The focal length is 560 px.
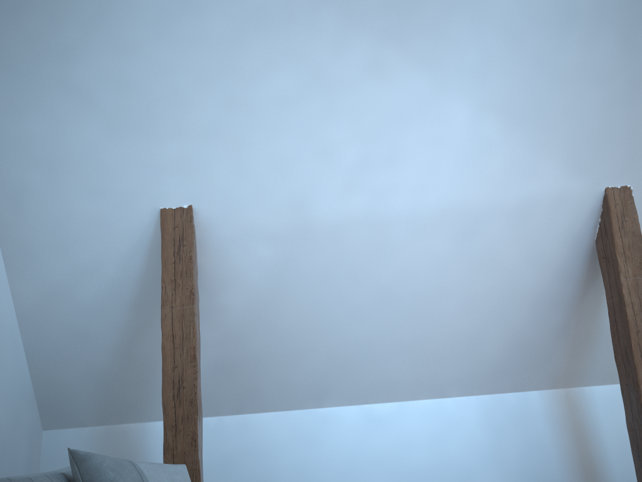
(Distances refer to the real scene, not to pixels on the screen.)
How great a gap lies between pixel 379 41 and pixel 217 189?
3.27ft

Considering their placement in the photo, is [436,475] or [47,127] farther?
[436,475]

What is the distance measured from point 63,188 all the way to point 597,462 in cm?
316

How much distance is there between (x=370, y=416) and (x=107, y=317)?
1.52 m

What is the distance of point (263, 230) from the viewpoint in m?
2.72

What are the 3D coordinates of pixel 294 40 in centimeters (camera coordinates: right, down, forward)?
(-11, -88, 243)

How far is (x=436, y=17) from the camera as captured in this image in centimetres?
246

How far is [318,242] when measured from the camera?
2771 millimetres

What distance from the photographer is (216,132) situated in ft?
8.31

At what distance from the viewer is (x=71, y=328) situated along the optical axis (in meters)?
2.79

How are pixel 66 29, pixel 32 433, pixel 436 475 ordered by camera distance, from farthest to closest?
pixel 436 475
pixel 32 433
pixel 66 29

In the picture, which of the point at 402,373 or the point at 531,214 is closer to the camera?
the point at 531,214

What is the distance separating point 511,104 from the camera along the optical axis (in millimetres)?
2633

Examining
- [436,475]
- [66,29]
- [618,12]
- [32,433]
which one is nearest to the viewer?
[66,29]

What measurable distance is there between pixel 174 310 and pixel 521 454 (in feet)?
6.80

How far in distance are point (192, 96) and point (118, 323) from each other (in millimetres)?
1199

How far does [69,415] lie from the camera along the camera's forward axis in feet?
9.72

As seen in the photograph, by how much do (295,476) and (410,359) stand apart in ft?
2.89

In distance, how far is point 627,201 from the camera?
2.83 m

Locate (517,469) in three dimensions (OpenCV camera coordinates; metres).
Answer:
(1.09, 1.26, 3.08)

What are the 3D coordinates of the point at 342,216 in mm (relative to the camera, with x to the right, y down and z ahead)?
(103, -119, 2737)

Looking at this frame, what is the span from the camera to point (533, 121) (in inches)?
105
